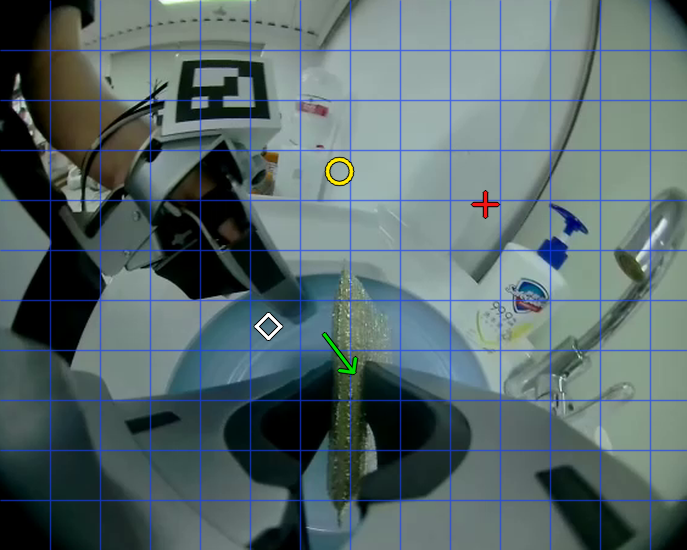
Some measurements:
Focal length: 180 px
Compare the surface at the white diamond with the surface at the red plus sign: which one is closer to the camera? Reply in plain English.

The surface at the white diamond is nearer the lens.

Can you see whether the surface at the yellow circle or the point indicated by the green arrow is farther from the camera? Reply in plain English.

The surface at the yellow circle, by depth.

